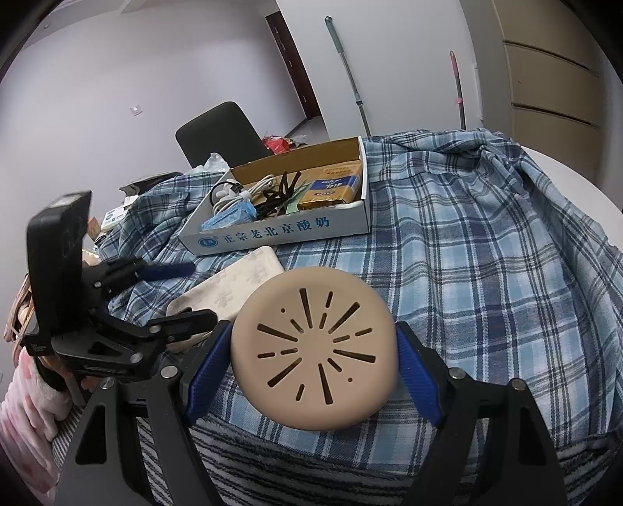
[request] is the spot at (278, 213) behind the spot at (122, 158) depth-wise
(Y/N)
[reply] N.
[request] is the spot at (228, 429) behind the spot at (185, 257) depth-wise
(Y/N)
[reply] N.
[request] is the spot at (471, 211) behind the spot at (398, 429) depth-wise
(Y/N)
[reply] Y.
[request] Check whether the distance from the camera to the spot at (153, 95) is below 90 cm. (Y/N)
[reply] N.
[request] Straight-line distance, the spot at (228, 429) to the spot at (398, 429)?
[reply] It comes to 11.1 cm.
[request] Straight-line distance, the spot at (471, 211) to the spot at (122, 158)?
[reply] It comes to 195.6 cm.
